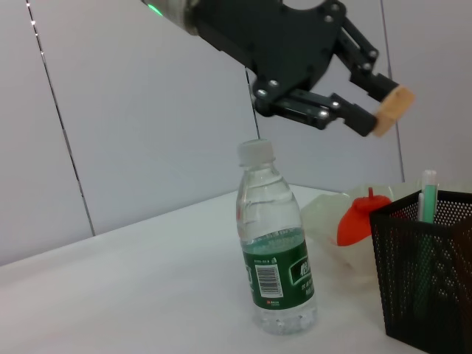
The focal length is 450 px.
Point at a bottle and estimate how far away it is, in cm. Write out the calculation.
Position in the image: (268, 210)
Opposite edges: (254, 140), (289, 333)
Size in the image = √((289 − 254)² + (333 − 140)²) = 196 px
Actual size ≈ 17.7 cm
Depth = focal length × actual size / size in the image = 450 × 17.7 / 196 = 40.6 cm
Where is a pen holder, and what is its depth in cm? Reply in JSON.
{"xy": [423, 259], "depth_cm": 32.6}
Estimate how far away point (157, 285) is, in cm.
57.8
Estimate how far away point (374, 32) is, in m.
0.664
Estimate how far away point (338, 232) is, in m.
0.533
